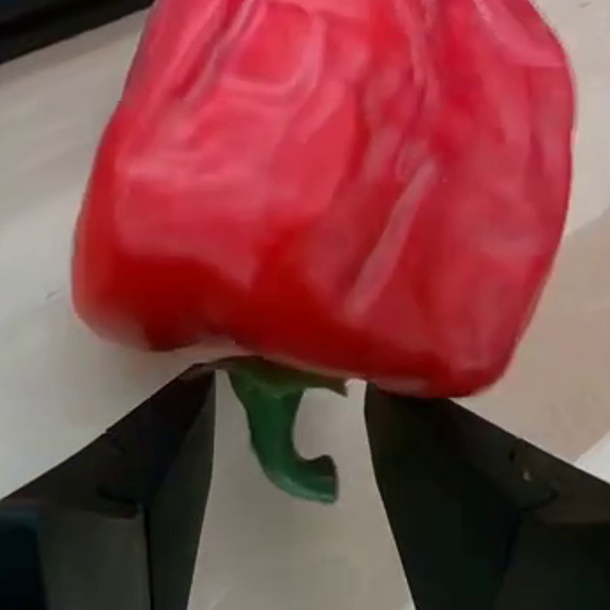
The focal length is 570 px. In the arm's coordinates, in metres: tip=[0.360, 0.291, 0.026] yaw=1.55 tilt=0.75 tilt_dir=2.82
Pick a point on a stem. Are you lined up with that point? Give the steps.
Stem: at (278, 478)
Where the gripper would land if lowered vertically: (293, 397)
Gap right in the image ≈ 0.002 m
Gap up in the image ≈ -0.014 m
Image right, in the arm's axes = (cos(yaw), sin(yaw)) = (cos(1.55), sin(1.55)) = (0.021, 1.000)
Image up, in the arm's axes = (-sin(yaw), cos(yaw)) = (-1.000, 0.021)
Move = gap right · image right + gap up · image up = 0.002 · (0.021, 1.000) + (-0.014) · (-1.000, 0.021) = (0.014, 0.002) m
New position = tip + move = (0.360, 0.291) + (0.014, 0.002) = (0.374, 0.293) m
Distance to move = √(0.014² + 0.002²) = 0.014 m
Lined up (within 0.02 m)? 0.014 < 0.02, so yes
